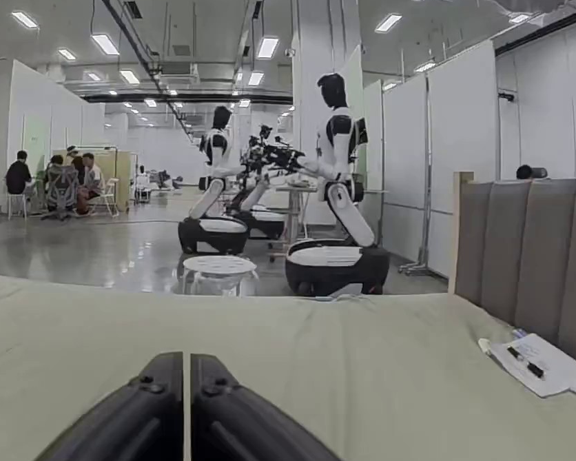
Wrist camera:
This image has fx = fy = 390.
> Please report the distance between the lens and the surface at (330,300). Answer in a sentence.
From the viewpoint of this photo, the surface at (330,300) is 114.1 centimeters away.
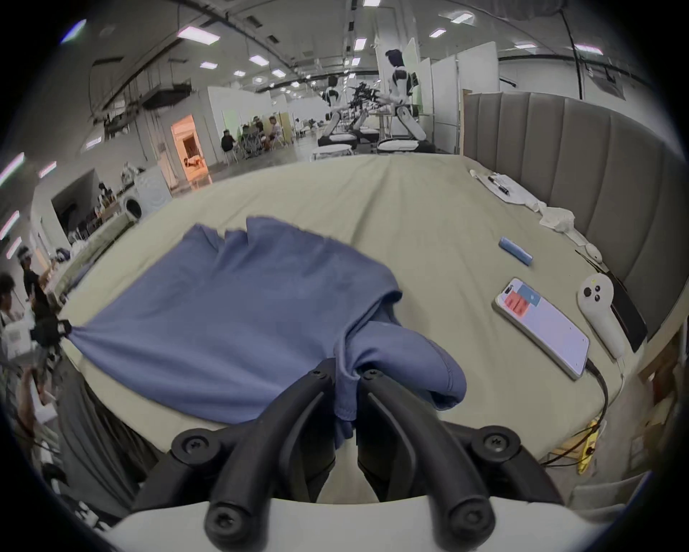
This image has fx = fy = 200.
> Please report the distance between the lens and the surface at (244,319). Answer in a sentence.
From the viewpoint of this photo, the surface at (244,319) is 19.4 centimeters away.
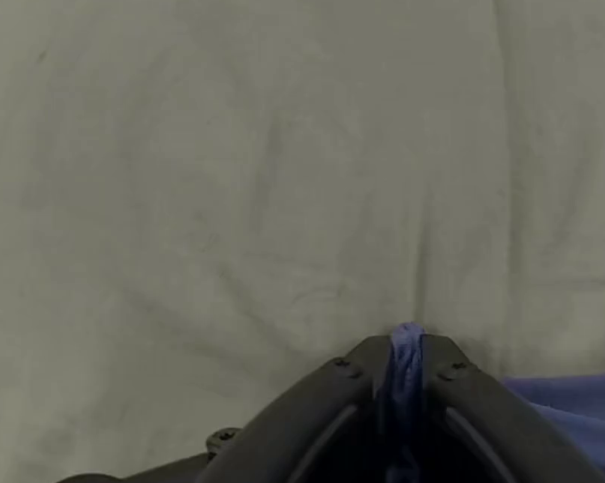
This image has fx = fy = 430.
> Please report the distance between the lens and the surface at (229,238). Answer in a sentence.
From the viewpoint of this photo, the surface at (229,238) is 12.0 centimeters away.
